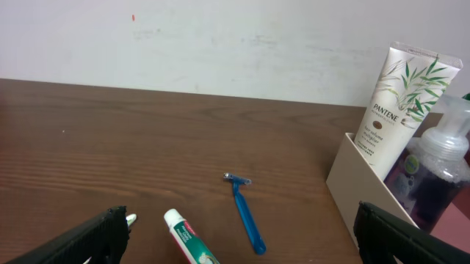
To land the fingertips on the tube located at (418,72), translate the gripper 0.180 metres right, 0.022 metres up and 0.165 metres forward.
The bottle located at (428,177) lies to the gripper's right.
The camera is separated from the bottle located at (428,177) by 0.256 metres.
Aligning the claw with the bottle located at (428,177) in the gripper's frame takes 0.208 metres right and 0.084 metres down.
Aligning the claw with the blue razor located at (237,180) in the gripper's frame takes 0.001 metres right and 0.147 metres down.
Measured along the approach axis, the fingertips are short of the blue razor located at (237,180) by 0.214 metres.
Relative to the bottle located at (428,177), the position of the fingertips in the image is lower.
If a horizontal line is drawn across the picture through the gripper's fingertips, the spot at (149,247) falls below it.
